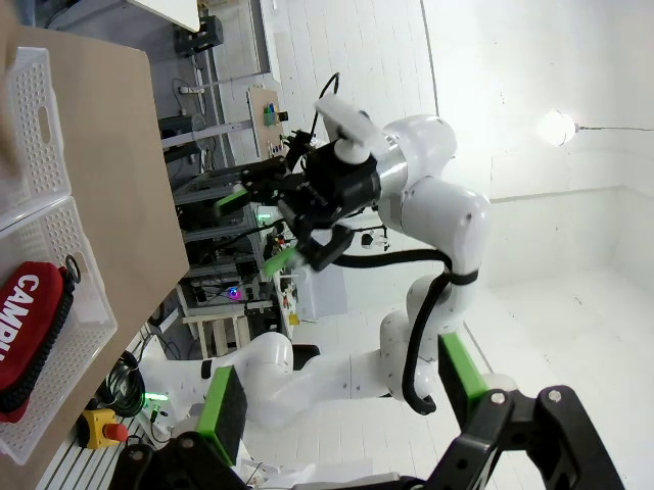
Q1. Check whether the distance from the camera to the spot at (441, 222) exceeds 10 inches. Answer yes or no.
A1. Yes

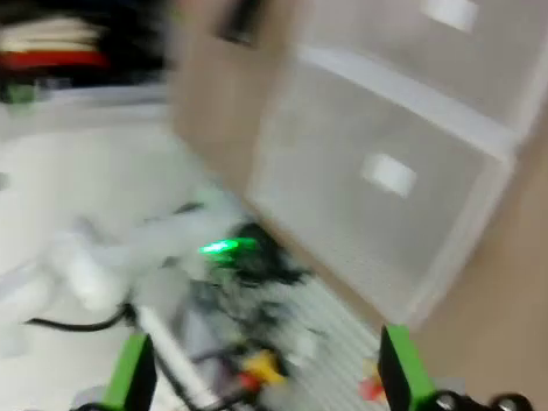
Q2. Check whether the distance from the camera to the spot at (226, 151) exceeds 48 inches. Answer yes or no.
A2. No

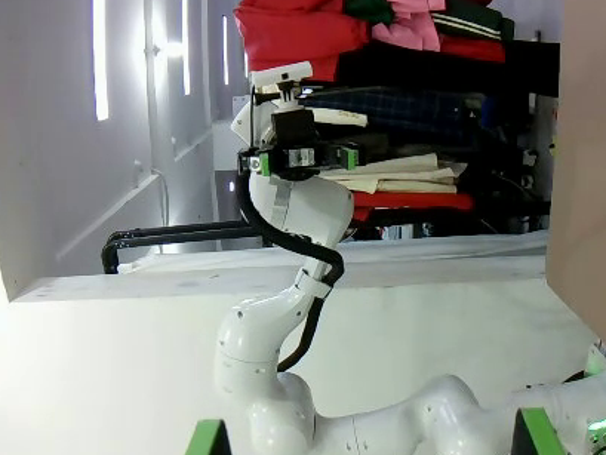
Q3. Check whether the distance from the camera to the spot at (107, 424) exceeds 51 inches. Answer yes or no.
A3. Yes

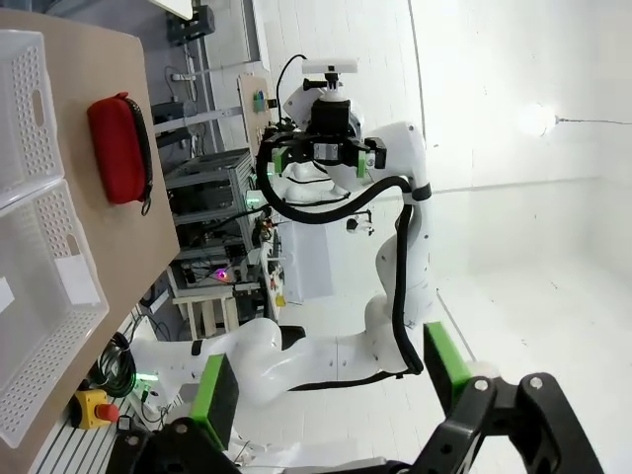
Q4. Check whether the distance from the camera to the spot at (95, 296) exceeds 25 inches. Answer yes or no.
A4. No

